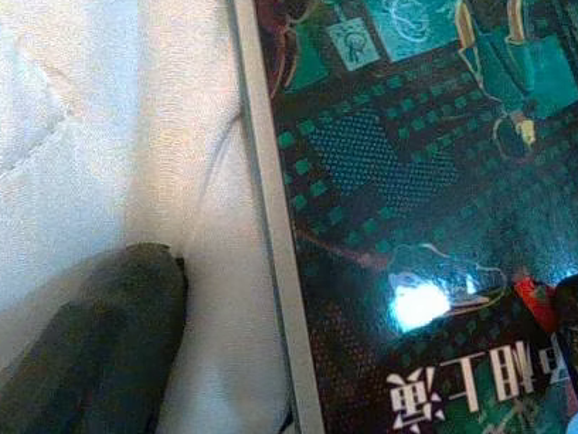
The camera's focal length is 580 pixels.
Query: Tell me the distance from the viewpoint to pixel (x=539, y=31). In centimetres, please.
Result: 11.6
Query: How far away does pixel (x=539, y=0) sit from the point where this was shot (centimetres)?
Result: 11.7
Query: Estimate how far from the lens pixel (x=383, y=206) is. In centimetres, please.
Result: 9.6
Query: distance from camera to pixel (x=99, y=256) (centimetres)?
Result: 9.5
